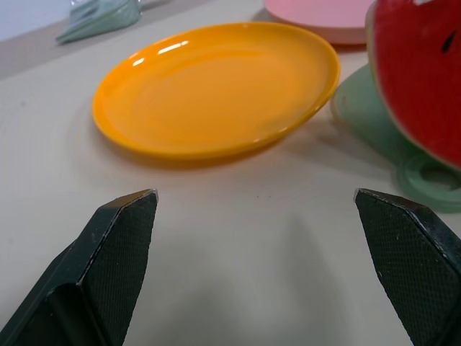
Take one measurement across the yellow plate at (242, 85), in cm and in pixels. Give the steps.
Physical size ≈ 19.5 cm
Endpoints: (93, 114), (339, 68)
Size in the image = √((339 - 93)² + (114 - 68)²) = 250 px
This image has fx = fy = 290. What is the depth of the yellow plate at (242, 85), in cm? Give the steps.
Depth = focal length · physical size / size in the image = 290 · 19.5 / 250 = 22.6 cm
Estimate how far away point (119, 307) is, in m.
0.069
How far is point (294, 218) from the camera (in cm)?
15.0
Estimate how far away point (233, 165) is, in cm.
18.6
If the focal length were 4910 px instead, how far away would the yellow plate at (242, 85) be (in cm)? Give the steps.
Depth = focal length · physical size / size in the image = 4910 · 19.5 / 250 = 383.0 cm
